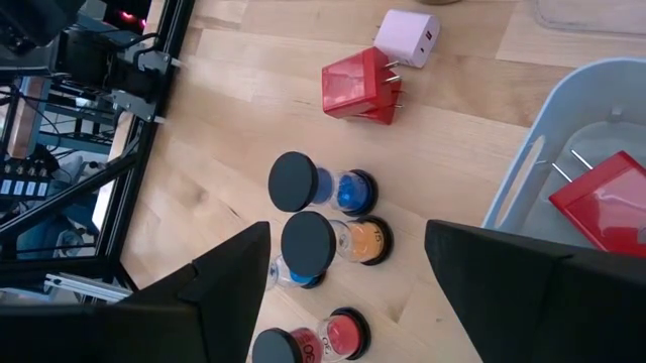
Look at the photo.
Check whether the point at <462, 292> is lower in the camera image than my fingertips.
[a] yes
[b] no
a
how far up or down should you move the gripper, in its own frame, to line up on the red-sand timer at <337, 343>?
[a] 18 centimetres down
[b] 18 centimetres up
a
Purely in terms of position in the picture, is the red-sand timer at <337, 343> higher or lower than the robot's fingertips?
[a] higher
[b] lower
b
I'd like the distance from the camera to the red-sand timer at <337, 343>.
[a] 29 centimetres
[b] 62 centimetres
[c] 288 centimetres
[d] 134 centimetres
a
